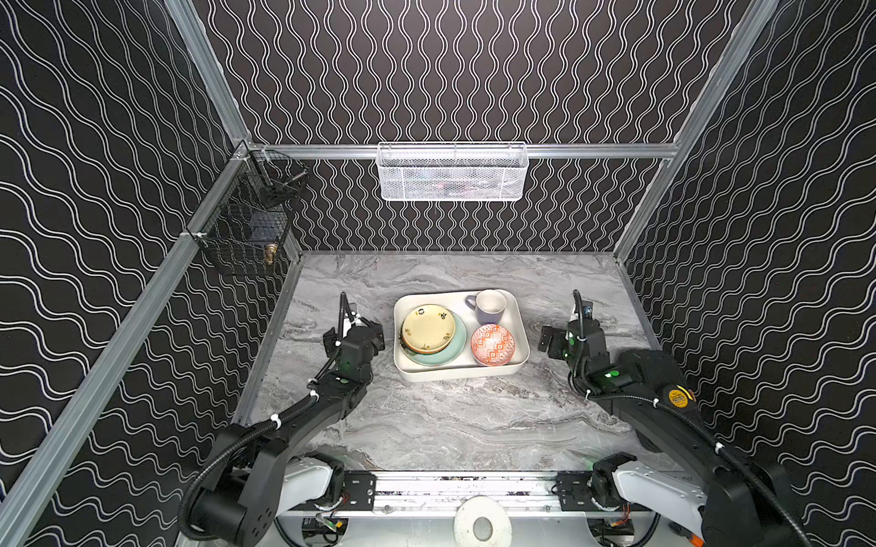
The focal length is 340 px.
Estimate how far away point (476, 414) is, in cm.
87.5
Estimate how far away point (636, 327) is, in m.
1.032
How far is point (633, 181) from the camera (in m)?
1.035
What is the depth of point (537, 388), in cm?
91.6
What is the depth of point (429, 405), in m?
0.888
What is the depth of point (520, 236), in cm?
122.1
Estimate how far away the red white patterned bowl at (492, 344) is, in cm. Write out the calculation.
Real span ≈ 11.7 cm
Endpoints: (476, 329), (507, 360)
Span in pixels = √((507 − 476)² + (360 − 329)²) = 44 px
Distance = focal length × real span / span in pixels = 340 × 11.7 / 44 = 90.4 cm
